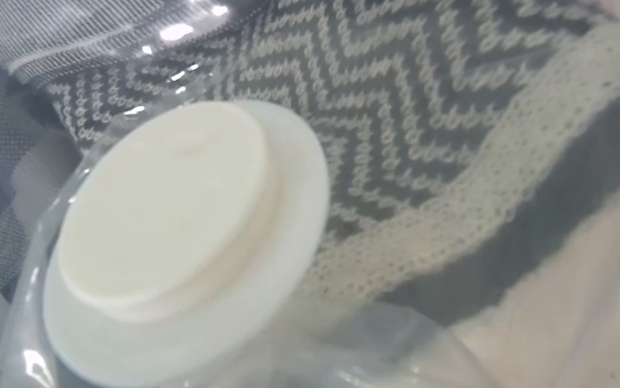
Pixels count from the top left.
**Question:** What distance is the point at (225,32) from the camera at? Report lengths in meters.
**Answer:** About 0.172 m

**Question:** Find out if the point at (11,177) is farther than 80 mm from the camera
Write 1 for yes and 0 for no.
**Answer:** 1

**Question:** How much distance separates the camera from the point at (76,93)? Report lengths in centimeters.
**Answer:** About 18.1 cm

